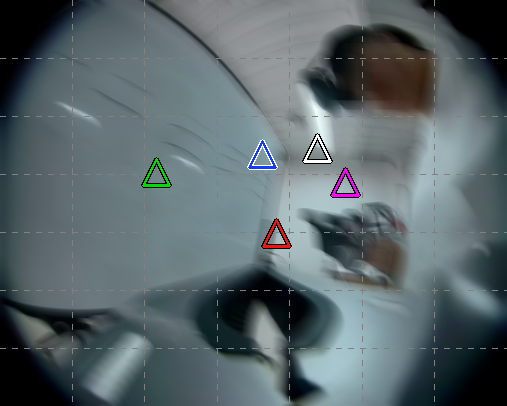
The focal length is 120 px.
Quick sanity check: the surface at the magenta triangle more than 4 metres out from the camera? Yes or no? no
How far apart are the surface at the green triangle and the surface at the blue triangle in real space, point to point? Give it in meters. 0.55 metres
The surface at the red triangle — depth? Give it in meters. 2.65 metres
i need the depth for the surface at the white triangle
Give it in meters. 2.50 metres
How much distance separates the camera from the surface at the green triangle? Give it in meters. 0.24 metres
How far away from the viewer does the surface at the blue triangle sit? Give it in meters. 0.66 metres
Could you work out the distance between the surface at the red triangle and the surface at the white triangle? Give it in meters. 2.25 metres
